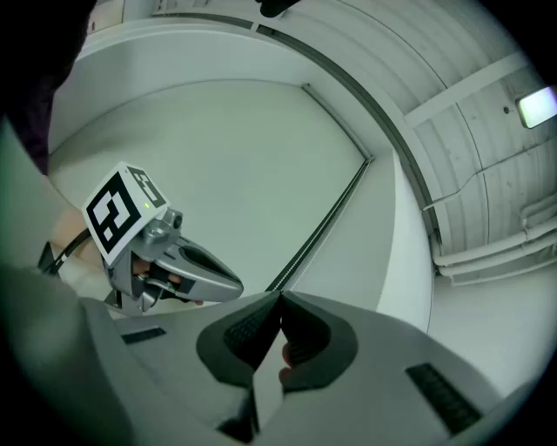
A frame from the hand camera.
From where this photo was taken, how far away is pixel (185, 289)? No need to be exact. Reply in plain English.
The range from the camera to pixel (185, 289) is 11 cm.

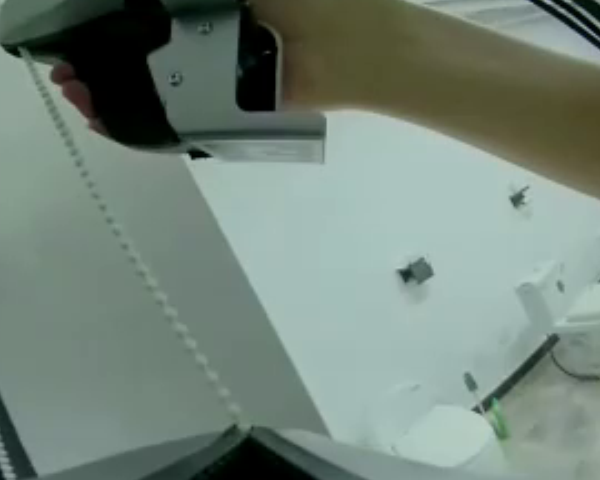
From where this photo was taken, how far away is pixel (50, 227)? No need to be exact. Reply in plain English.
The range from the camera to pixel (50, 227) is 25 cm.

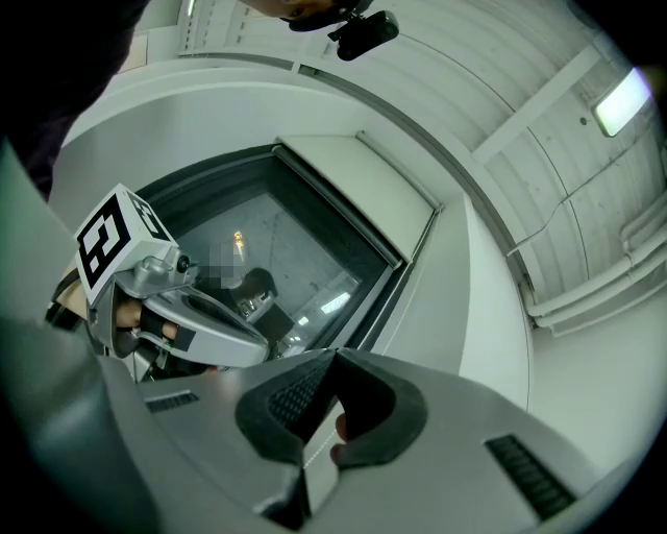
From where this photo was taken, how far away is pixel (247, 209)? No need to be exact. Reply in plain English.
The range from the camera to pixel (247, 209) is 42 cm.

